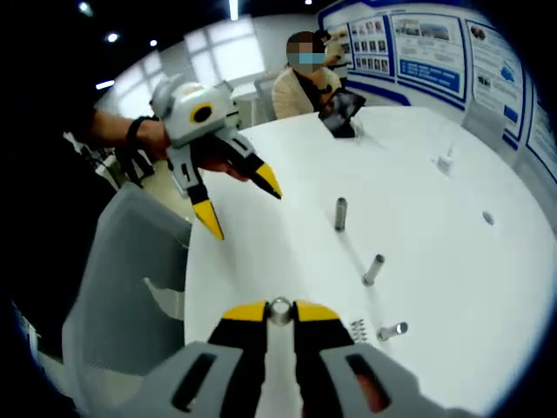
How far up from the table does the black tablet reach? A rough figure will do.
It stands 0.11 meters high.

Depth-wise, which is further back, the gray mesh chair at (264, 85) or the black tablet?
The gray mesh chair is the more distant one.

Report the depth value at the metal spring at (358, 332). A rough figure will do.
Around 0.16 meters.

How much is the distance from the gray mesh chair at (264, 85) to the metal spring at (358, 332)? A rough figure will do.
Around 1.35 meters, point to point.

